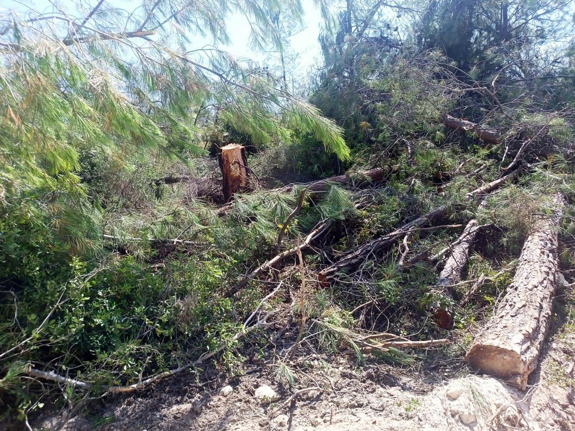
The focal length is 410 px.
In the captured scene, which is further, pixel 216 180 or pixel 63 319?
pixel 216 180

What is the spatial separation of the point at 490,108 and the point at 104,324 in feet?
18.5

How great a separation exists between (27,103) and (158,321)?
1653mm

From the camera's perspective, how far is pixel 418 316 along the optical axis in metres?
3.34

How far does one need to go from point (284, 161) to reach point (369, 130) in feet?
4.37

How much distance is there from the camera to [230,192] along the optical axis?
5.07 metres

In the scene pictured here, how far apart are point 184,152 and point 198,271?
5.54 feet

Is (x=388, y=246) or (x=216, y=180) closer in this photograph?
(x=388, y=246)

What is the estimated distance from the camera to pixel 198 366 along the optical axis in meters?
2.84

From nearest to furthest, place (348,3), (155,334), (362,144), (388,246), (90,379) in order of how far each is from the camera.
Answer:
(90,379) → (155,334) → (388,246) → (362,144) → (348,3)

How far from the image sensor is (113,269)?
10.1 feet

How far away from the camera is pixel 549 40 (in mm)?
6514

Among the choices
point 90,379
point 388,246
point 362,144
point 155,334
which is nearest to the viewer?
point 90,379

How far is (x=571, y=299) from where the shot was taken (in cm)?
351

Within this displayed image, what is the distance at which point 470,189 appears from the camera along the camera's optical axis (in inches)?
183

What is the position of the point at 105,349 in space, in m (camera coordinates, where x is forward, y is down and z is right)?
(2.73, 0.89, -1.20)

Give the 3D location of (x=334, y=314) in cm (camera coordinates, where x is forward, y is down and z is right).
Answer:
(315, 76, 36)

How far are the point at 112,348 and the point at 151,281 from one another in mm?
566

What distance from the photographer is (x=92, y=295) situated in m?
2.91

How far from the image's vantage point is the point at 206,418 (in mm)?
2503

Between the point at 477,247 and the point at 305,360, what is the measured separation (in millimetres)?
2347

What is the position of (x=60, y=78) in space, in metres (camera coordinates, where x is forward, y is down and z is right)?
(2.81, -0.94, -1.54)

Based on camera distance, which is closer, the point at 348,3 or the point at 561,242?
the point at 561,242
